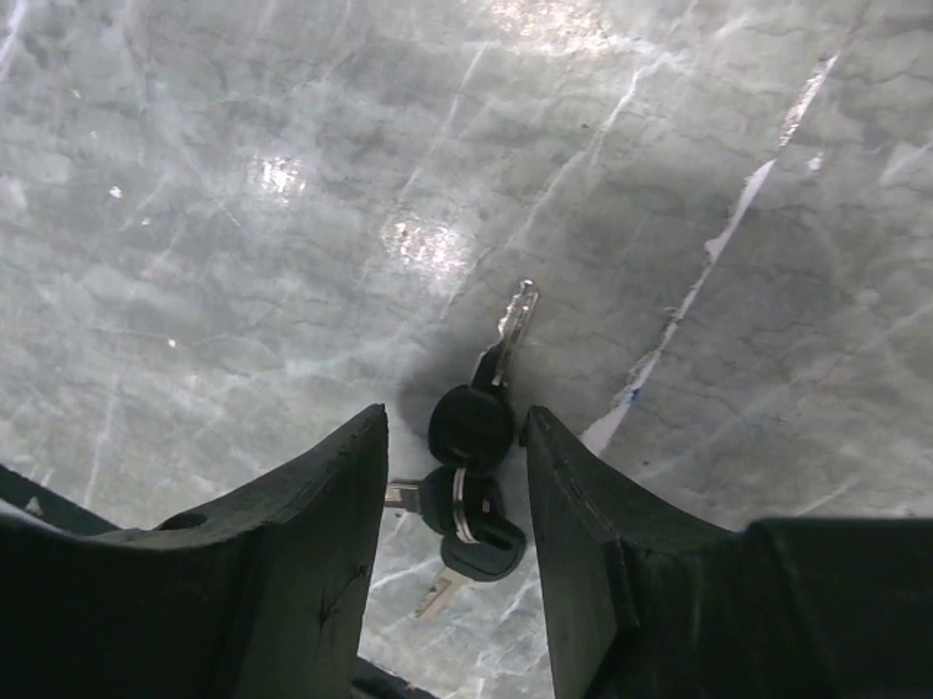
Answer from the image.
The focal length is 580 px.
From the fingertips, the distance to the silver key at (448, 581) comes to 60 mm.
